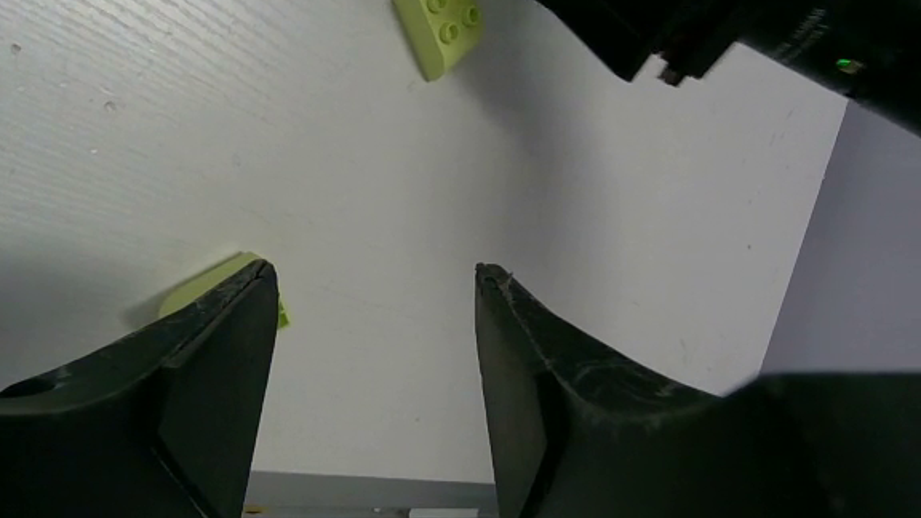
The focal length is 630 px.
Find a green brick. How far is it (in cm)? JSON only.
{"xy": [435, 7], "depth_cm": 28.5}
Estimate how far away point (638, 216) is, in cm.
48.3
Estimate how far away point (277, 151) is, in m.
0.273
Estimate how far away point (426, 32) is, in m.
0.295
